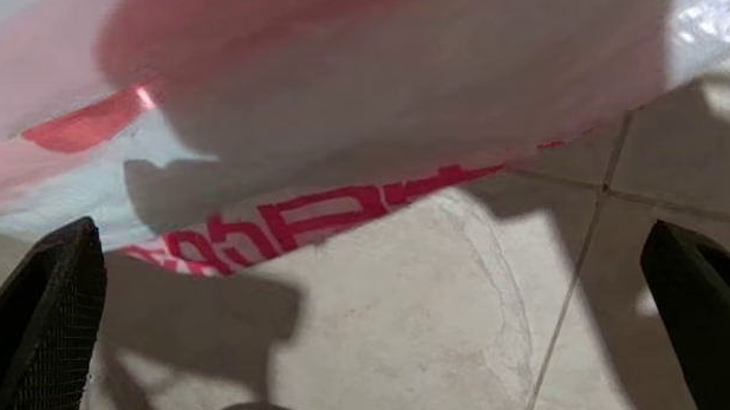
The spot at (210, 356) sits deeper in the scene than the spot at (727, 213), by 10.7 cm.
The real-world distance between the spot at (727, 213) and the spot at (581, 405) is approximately 14.3 cm.
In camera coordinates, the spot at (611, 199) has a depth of 41.9 cm.
